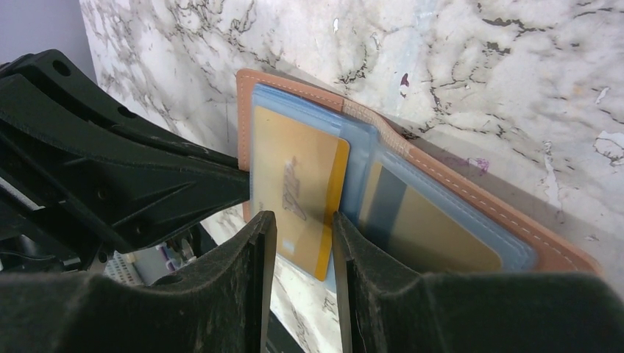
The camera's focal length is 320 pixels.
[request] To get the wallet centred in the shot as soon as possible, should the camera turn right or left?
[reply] right
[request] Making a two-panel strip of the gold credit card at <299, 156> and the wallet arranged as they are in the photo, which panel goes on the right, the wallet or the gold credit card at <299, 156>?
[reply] the wallet
